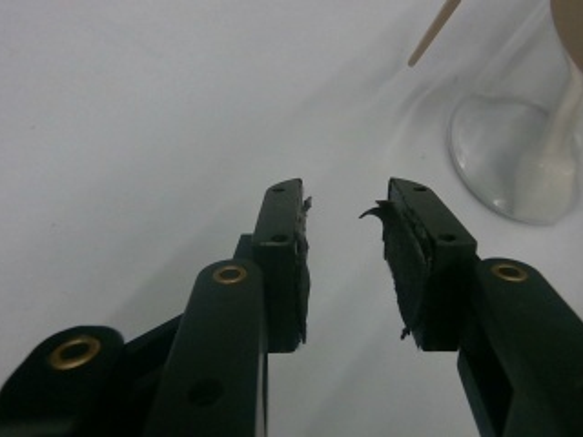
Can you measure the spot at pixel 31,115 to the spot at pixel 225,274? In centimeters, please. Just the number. 14.5
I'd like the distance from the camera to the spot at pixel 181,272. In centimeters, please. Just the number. 15.5
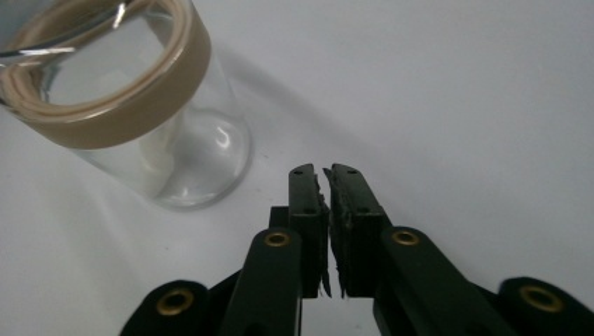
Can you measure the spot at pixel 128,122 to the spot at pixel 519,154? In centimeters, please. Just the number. 20.3
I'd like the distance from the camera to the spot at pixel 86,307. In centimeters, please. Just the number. 16.3
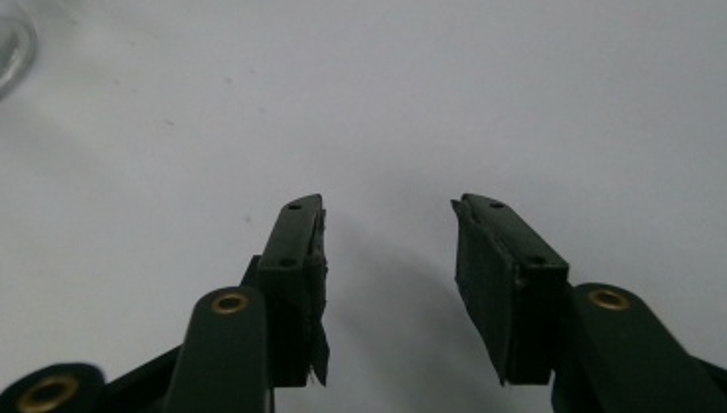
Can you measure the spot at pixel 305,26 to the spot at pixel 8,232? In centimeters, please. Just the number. 12.6
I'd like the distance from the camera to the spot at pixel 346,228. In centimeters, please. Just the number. 12.6
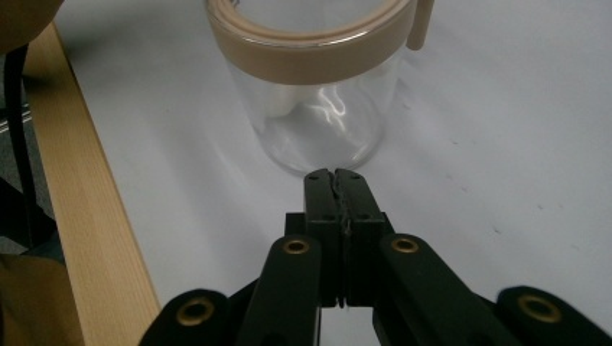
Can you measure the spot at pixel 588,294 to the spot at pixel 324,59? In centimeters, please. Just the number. 15.8
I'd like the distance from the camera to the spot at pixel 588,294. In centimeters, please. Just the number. 14.1
